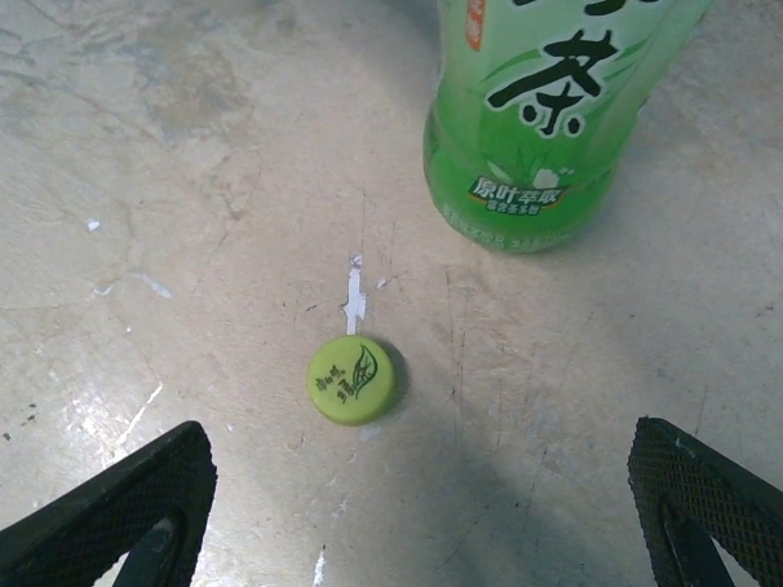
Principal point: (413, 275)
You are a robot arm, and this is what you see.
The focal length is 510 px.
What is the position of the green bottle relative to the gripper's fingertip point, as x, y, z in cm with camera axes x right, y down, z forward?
(3.1, -8.2, 1.6)
